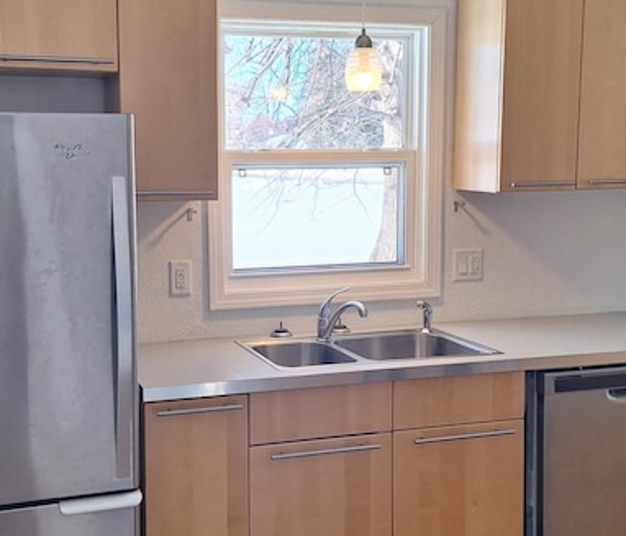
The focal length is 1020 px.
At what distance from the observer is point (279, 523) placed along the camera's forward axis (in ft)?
9.26

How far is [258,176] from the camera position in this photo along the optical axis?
11.3 ft

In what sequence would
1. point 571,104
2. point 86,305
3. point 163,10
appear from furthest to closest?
point 571,104
point 163,10
point 86,305

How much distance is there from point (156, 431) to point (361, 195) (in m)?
1.31

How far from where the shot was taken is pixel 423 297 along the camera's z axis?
3648 millimetres

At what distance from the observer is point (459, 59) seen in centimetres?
358

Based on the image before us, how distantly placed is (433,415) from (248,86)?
1263mm

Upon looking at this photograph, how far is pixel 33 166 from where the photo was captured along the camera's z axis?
236 cm

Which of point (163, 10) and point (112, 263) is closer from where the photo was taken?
point (112, 263)

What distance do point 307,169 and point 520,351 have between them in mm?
969

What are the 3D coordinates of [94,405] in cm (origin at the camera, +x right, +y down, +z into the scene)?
(-53, 34, 245)

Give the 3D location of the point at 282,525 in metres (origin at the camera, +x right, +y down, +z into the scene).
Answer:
(-0.08, 0.72, 2.83)

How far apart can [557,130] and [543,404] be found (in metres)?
0.93

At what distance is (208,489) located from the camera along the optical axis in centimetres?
274

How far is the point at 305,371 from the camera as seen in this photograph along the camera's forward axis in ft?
9.36

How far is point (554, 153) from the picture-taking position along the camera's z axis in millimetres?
3408

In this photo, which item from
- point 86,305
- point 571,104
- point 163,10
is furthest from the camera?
point 571,104

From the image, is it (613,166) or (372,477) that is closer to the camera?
(372,477)

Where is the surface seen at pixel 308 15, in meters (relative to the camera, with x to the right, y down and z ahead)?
(-0.01, -0.83, 3.40)

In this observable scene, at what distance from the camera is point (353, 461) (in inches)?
114

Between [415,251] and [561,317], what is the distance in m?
0.63

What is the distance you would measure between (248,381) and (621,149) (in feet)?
5.19

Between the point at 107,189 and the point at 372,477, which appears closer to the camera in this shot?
the point at 107,189
